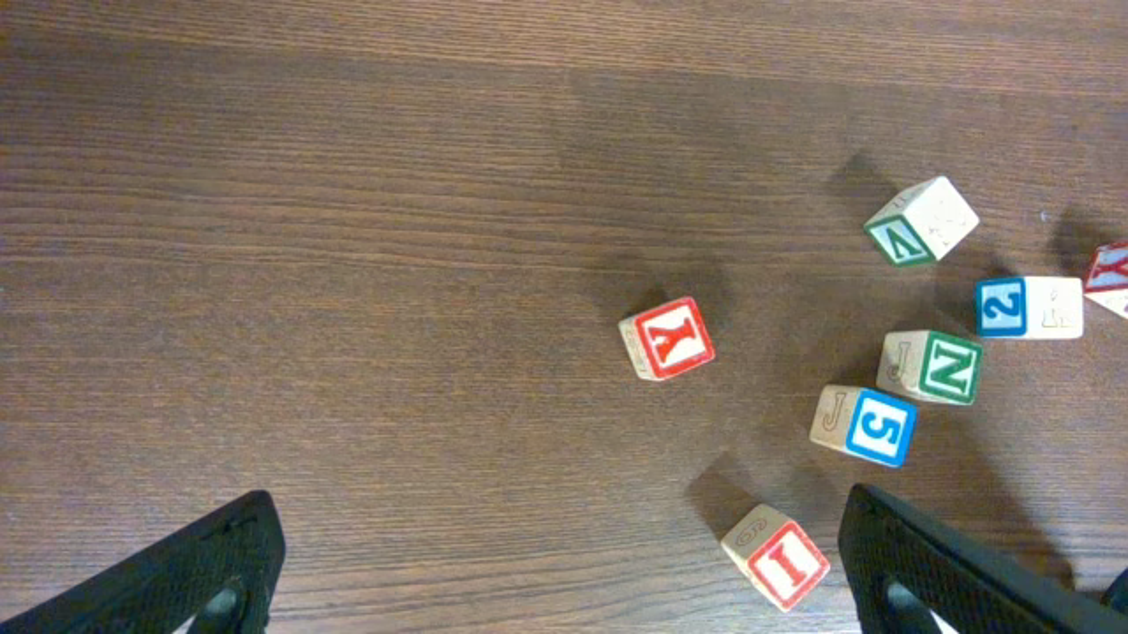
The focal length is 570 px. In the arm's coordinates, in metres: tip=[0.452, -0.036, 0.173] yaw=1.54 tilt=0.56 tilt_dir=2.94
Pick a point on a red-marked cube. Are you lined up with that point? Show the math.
Red-marked cube: pixel (663, 333)
Spot straight below the gripper: (524, 426)
Offset right in the image ~ 0.060 m
Offset up in the image ~ 0.044 m
Image right, in the arm's axes = (cos(yaw), sin(yaw)) = (cos(1.54), sin(1.54)) = (0.031, 1.000)
Image up, in the arm's axes = (-sin(yaw), cos(yaw)) = (-1.000, 0.031)
Move = offset right * image right + offset up * image up = 0.060 * (0.031, 1.000) + 0.044 * (-1.000, 0.031) = (-0.042, 0.061) m
New position = tip + move = (0.452, -0.036) + (-0.042, 0.061) = (0.410, 0.025) m
Length of the move = sqrt((-0.042)**2 + 0.061**2) = 0.074 m
Lined up (within 0.02 m)? 0.074 >= 0.02, so no
